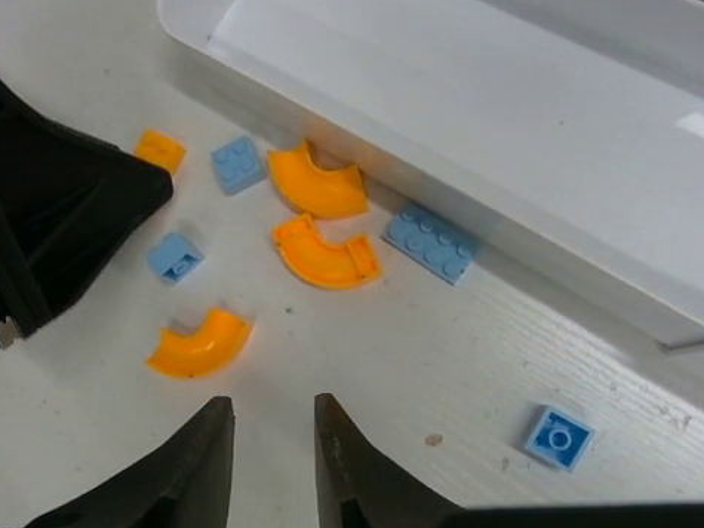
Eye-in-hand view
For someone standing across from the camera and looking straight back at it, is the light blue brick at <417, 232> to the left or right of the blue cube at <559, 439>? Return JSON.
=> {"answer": "right"}
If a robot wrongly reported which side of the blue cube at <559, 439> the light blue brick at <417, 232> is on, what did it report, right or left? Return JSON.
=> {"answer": "right"}
